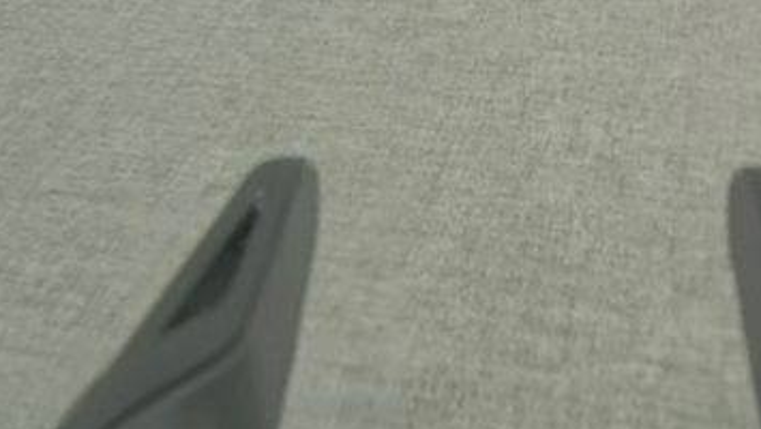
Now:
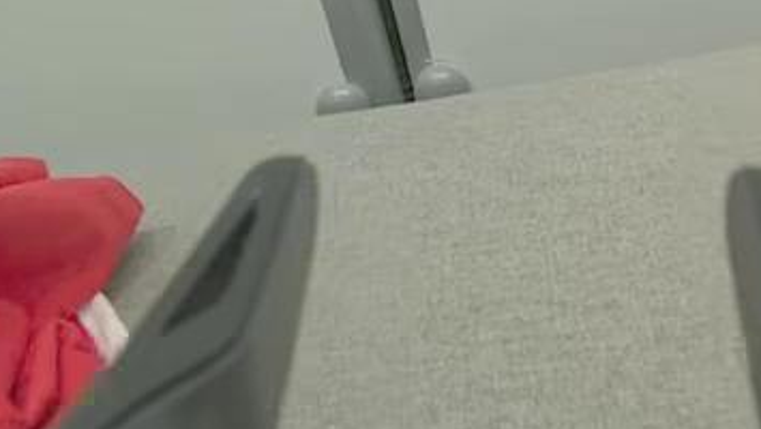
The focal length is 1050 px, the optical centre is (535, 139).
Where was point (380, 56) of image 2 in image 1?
out of view
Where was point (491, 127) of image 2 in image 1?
out of view
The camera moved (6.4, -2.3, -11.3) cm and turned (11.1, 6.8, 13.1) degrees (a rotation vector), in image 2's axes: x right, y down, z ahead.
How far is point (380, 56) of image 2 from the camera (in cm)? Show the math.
Match in image 1: out of view, so can't triangulate
Depth by eye ~ 71.9 cm
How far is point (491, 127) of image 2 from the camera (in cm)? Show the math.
Match in image 1: out of view, so can't triangulate
Depth by eye ~ 39.5 cm
